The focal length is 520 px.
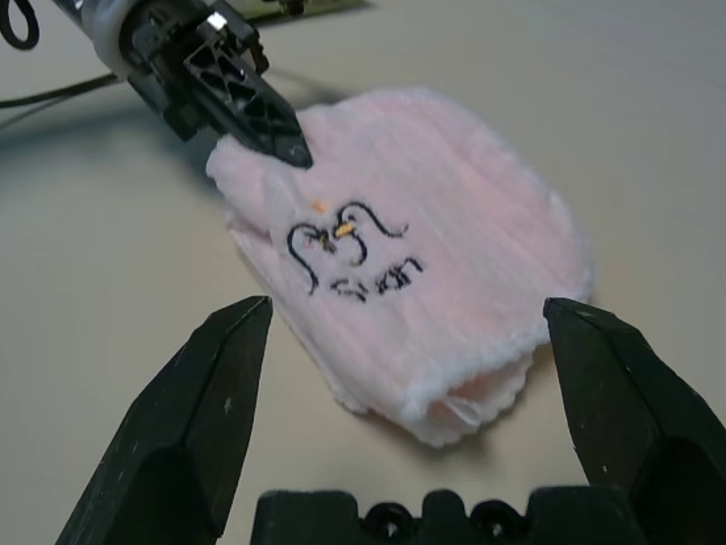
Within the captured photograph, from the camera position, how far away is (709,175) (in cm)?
33.3

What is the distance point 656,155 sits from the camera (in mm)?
346

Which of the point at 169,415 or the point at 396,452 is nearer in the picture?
the point at 169,415

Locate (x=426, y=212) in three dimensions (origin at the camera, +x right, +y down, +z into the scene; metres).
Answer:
(0.030, -0.027, 0.240)

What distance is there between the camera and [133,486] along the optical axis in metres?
0.07

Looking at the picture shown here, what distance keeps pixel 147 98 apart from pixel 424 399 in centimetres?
22.1

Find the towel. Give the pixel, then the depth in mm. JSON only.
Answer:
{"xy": [463, 220], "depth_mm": 239}

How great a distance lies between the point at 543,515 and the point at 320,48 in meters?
0.44

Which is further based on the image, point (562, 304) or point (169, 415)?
point (562, 304)

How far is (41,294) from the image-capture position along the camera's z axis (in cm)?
23.1

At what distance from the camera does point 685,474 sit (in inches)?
3.01

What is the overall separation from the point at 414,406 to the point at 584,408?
81mm

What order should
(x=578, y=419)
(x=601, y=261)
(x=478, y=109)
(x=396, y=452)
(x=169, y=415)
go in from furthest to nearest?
(x=478, y=109), (x=601, y=261), (x=396, y=452), (x=578, y=419), (x=169, y=415)

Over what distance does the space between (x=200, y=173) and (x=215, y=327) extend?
221mm

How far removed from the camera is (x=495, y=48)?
1.496 feet

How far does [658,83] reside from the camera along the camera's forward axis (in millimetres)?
425

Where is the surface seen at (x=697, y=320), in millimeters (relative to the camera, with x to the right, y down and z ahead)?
(158, 23, 244)

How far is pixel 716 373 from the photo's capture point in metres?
0.22
